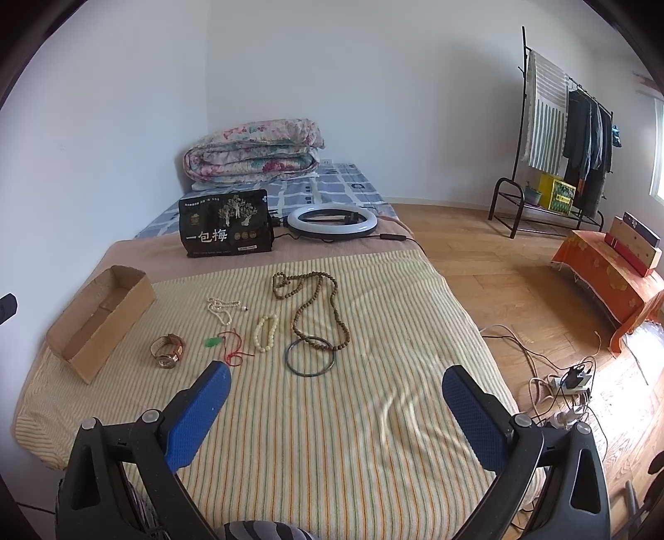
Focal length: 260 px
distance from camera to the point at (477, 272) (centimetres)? Maybe 113.1 cm.
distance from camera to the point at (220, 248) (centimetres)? Maybe 58.0 cm.
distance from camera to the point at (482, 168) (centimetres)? Maybe 168.0 cm.
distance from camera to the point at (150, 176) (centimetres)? Maybe 84.4 cm.
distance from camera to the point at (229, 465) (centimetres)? Maybe 22.4 cm.
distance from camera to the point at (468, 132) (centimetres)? Maybe 150.5 cm.
